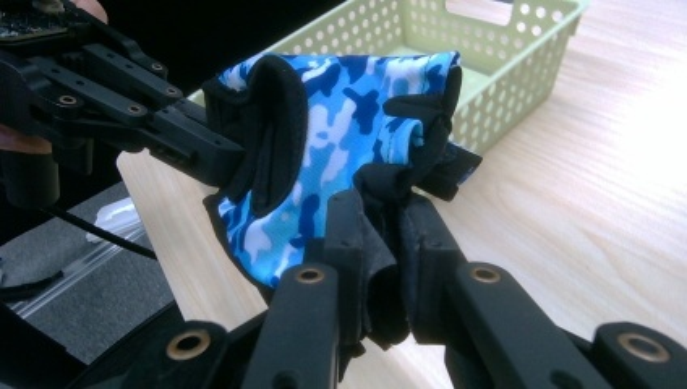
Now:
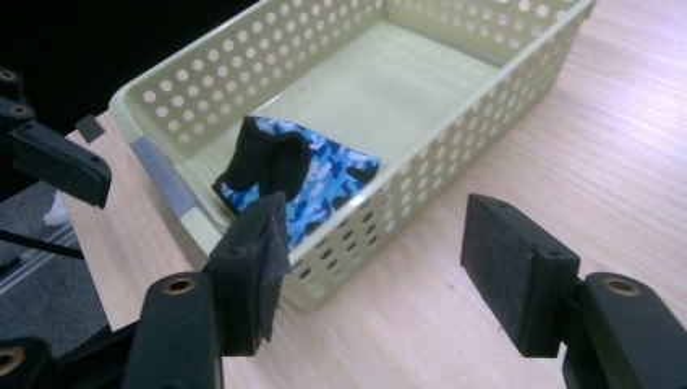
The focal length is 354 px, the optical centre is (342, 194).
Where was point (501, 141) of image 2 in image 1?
[505, 139]
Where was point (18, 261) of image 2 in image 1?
[61, 275]
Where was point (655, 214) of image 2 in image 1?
[639, 193]
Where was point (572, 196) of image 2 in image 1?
[567, 181]
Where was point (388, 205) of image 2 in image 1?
hidden
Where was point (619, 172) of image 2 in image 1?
[608, 161]
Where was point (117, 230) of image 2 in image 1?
[176, 216]
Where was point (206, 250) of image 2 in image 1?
hidden
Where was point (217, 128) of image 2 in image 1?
hidden
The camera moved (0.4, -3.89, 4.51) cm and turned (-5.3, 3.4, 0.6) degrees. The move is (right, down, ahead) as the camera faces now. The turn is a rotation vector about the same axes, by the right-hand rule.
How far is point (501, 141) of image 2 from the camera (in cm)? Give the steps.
Match in image 1: (505, 139)
Lens distortion: small
Without the rotation = (505, 139) rotated by (5.3, -3.4, -0.6) degrees = (482, 105)
Disparity in y = 105 - 141 = -36 px
Pixels from centre = 105 - 194 = -89 px
Depth = (focal length * move down - pixels from centre * move ahead) / disparity = (354 * (-3.89) - (-89) * 4.51) / (-36) = (-1377.06 - (-401.39)) / (-36) = -975.67 / (-36) = 27.1 cm
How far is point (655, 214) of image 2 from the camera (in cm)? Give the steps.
Match in image 1: (639, 193)
Lens distortion: small
Without the rotation = (639, 193) rotated by (5.3, -3.4, -0.6) degrees = (606, 158)
Disparity in y = 158 - 214 = -56 px
Pixels from centre = 158 - 194 = -36 px
Depth = (focal length * move down - pixels from centre * move ahead) / disparity = (354 * (-3.89) - (-36) * 4.51) / (-56) = (-1377.06 - (-162.36)) / (-56) = -1214.7 / (-56) = 21.7 cm
